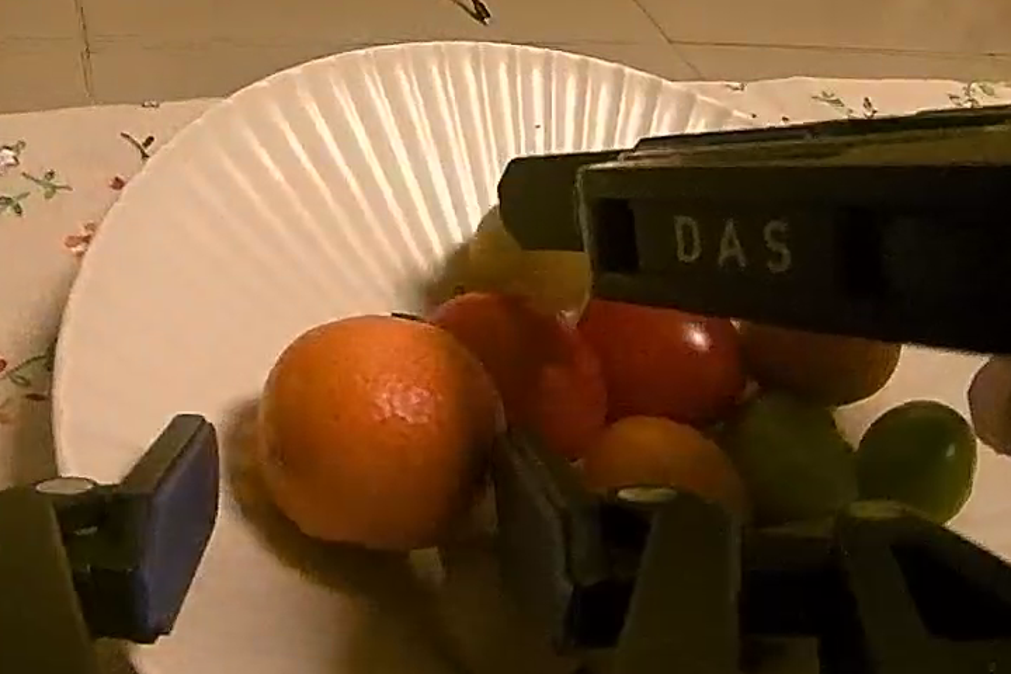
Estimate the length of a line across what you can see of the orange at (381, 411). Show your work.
True size ≈ 3.7 cm
Edge pixels: (360, 547), (396, 317)
Size in the image = √((396 − 360)² + (547 − 317)²) = 233 px
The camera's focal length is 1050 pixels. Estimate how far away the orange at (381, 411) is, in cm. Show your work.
Distance from the camera = focal length × true size ÷ size in the image = 1050 × 3.7 ÷ 233 = 16.7 cm
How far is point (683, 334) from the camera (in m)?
0.204
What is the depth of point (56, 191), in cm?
24.7
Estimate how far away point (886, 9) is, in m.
1.253
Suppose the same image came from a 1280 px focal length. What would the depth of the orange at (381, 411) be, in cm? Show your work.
Distance from the camera = focal length × true size ÷ size in the image = 1280 × 3.7 ÷ 233 = 20.3 cm
